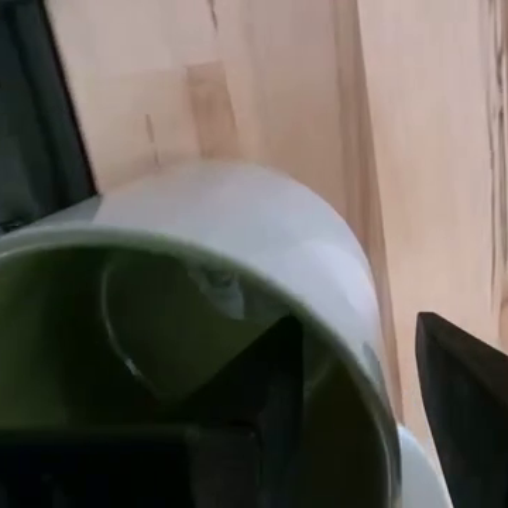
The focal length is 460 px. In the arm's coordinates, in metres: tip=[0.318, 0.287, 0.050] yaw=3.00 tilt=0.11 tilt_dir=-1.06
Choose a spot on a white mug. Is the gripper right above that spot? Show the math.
White mug: at (144, 325)
Spot straight below the gripper: (362, 268)
Offset right in the picture ≈ -0.076 m
Offset up in the picture ≈ -0.020 m
Picture right, in the arm's axes = (cos(yaw), sin(yaw)) = (cos(3.00), sin(3.00)) = (-0.990, 0.141)
Picture up, in the arm's axes = (-sin(yaw), cos(yaw)) = (-0.141, -0.990)
Move = offset right × picture right + offset up × picture up = -0.076 × (-0.990, 0.141) + (-0.020) × (-0.141, -0.990) = (0.078, 0.009) m
Target = tip + move = (0.318, 0.287) + (0.078, 0.009) = (0.396, 0.296) m
Distance to move = √(0.078² + 0.009²) = 0.079 m
Lined up (within 0.02 m)? 0.079 ≥ 0.02, so no
